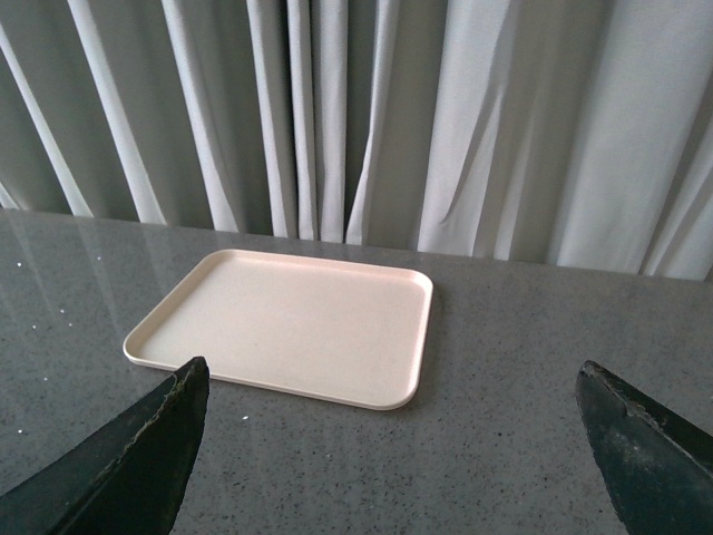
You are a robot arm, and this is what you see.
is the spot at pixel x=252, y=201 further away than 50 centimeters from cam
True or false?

true

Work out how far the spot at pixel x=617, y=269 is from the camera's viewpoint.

58.3 centimeters

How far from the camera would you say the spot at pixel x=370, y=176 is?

58.8 centimeters

